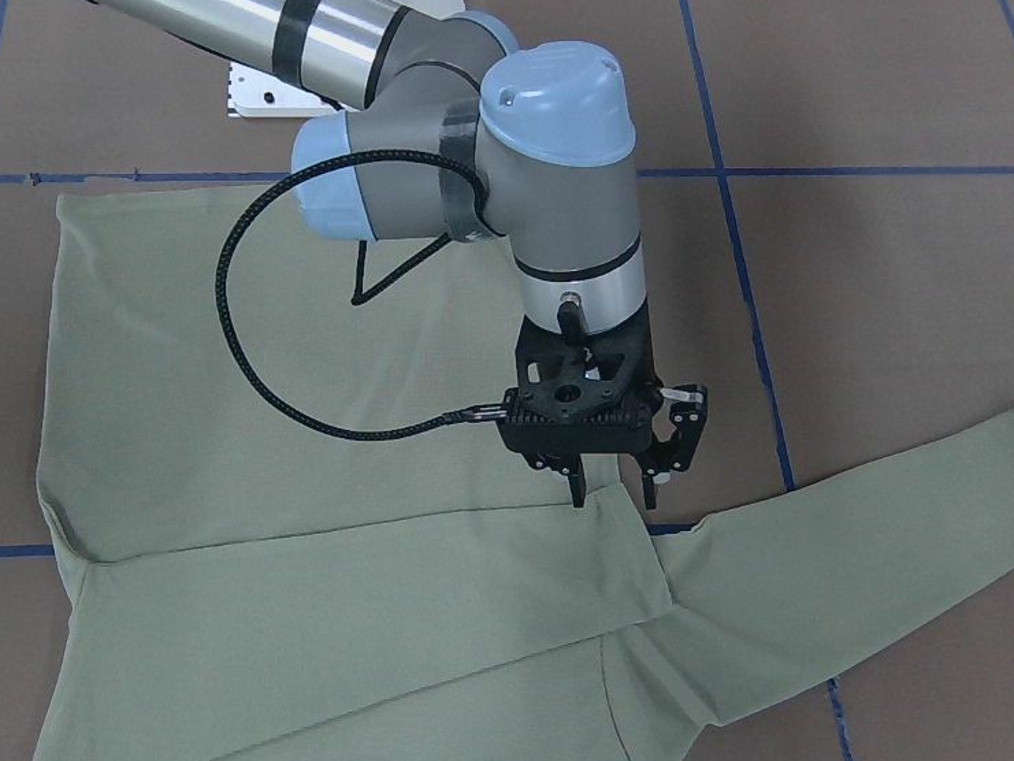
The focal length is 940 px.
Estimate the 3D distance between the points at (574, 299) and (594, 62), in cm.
12.7
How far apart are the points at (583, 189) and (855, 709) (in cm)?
54.6
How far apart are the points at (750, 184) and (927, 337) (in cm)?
24.0
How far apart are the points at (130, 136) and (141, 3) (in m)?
0.393
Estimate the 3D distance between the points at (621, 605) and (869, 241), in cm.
50.1
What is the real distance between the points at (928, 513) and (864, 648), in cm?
15.2
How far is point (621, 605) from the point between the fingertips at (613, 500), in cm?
15.1
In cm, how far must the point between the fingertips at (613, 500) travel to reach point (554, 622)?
15.8
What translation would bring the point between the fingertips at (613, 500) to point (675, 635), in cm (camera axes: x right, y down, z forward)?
7.4, 12.6, 10.7
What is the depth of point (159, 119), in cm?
101.8
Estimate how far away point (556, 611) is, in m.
0.809
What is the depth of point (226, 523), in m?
0.827
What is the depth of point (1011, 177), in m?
1.040
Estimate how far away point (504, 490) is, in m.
0.856
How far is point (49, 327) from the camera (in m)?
0.904
